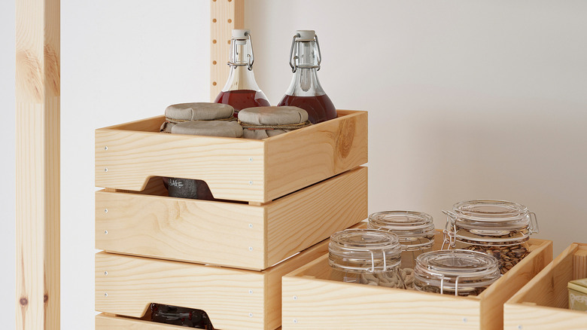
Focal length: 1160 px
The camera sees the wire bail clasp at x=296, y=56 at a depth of 5.1 feet.
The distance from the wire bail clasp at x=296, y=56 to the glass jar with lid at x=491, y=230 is 1.1 feet.
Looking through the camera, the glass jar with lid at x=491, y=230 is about 4.7 feet away.
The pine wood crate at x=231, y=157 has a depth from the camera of 4.5 feet.
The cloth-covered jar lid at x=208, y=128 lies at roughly 4.6 feet from the camera.
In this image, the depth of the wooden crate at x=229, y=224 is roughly 4.5 feet.
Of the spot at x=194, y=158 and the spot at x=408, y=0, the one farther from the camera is the spot at x=408, y=0.
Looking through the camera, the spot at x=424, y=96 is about 6.0 feet away.
